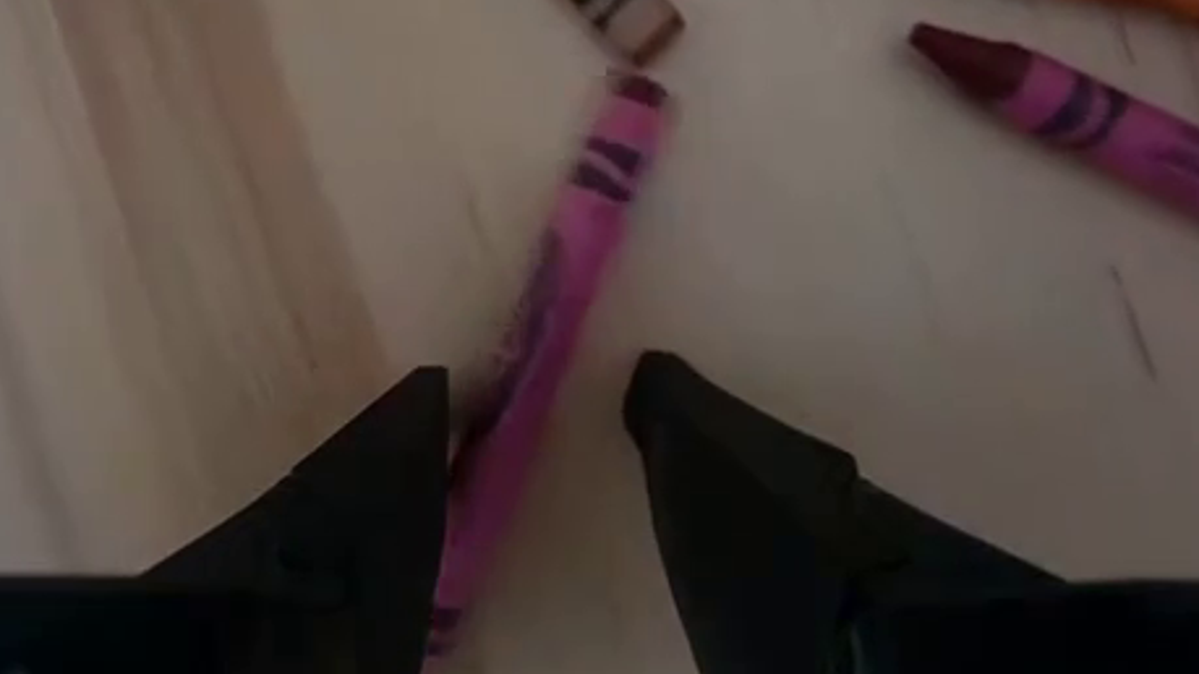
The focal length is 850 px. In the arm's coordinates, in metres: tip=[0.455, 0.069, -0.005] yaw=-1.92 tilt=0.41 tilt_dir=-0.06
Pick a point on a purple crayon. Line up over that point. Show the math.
Purple crayon: at (495, 440)
Spot straight below the gripper: (565, 408)
Offset right in the picture ≈ -0.008 m
Offset up in the picture ≈ -0.003 m
Picture right, in the arm's axes = (cos(yaw), sin(yaw)) = (cos(-1.92), sin(-1.92)) = (-0.342, -0.940)
Picture up, in the arm's axes = (-sin(yaw), cos(yaw)) = (0.940, -0.342)
Move = offset right × picture right + offset up × picture up = -0.008 × (-0.342, -0.940) + (-0.003) × (0.940, -0.342) = (0.000, 0.009) m
New position = tip + move = (0.455, 0.069) + (0.000, 0.009) = (0.455, 0.078) m
Distance to move = √(0.000² + 0.009²) = 0.009 m
Lined up to begin with (within 0.02 m)? 0.009 < 0.02, so yes
